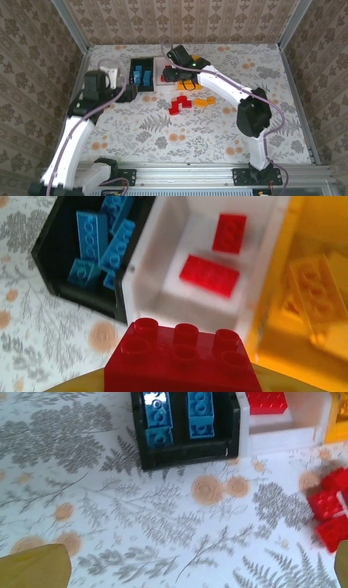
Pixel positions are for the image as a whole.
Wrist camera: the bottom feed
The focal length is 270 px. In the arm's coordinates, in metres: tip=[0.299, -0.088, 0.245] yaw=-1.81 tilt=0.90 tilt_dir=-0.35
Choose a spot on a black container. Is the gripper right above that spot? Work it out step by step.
Black container: pixel (133, 394)
Where the gripper would land: (174, 574)
Gap right in the picture: about -0.054 m
Gap up in the picture: about 0.181 m
Picture right, in the arm's axes = (cos(yaw), sin(yaw)) = (cos(-1.81), sin(-1.81)) = (-0.237, -0.972)
Picture up, in the arm's axes = (-sin(yaw), cos(yaw)) = (0.972, -0.237)
Move = gap right * picture right + gap up * picture up = -0.054 * (-0.237, -0.972) + 0.181 * (0.972, -0.237) = (0.189, 0.010) m
Target = tip + move = (0.299, -0.088) + (0.189, 0.010) = (0.488, -0.078) m
Distance to move = sqrt(0.189^2 + 0.010^2) = 0.189 m
Lined up (within 0.02 m)? 0.189 >= 0.02, so no
